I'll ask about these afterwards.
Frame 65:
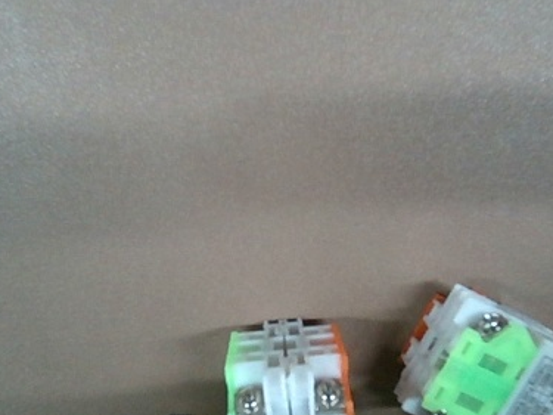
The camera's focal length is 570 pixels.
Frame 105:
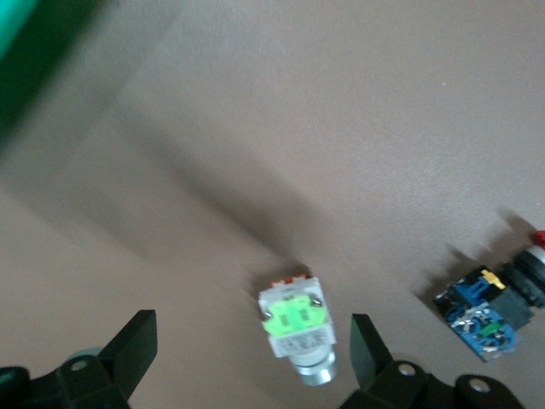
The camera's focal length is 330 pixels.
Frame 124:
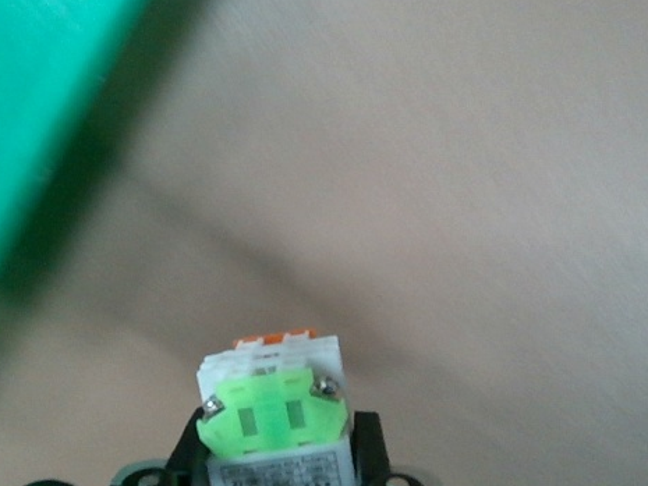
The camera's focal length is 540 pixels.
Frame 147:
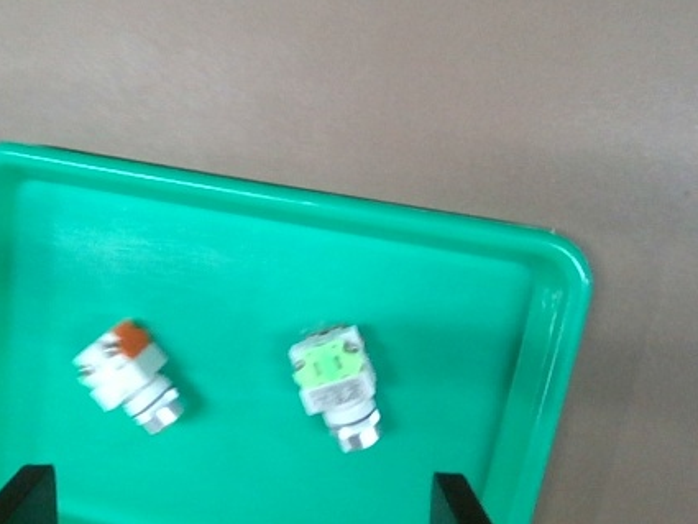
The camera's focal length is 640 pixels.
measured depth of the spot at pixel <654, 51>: 330 millimeters
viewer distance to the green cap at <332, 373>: 333 millimeters
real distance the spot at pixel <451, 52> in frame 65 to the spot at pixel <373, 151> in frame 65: 33 millimeters
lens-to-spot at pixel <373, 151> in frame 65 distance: 156 millimeters
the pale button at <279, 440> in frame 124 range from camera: 128 millimeters
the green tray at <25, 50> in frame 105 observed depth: 182 millimeters
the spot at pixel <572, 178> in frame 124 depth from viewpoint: 178 millimeters
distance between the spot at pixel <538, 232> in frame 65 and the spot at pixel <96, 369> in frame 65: 134 millimeters
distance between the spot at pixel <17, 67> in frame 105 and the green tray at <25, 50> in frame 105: 11 millimeters
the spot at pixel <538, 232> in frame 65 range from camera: 161 millimeters
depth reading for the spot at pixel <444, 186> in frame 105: 190 millimeters
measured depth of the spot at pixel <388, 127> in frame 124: 183 millimeters
